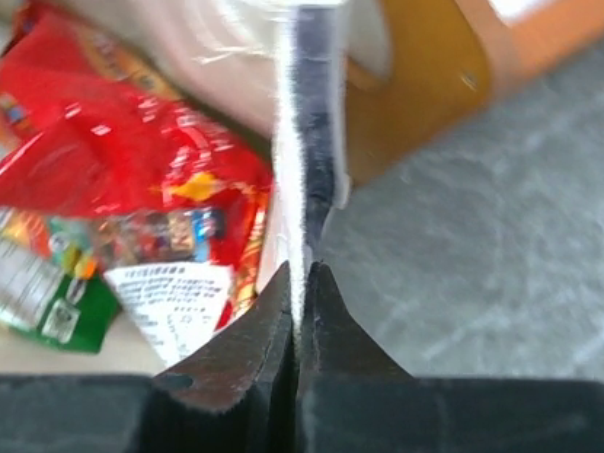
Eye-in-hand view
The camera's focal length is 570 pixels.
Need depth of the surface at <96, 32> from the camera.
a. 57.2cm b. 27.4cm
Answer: b. 27.4cm
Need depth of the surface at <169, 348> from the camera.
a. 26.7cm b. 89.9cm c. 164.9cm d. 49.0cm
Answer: a. 26.7cm
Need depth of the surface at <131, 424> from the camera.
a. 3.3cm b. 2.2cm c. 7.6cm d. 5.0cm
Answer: a. 3.3cm
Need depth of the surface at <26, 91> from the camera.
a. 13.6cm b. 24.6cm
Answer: b. 24.6cm
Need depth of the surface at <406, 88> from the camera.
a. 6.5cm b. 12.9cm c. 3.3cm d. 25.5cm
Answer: d. 25.5cm
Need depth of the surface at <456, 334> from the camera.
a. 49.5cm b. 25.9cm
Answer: a. 49.5cm
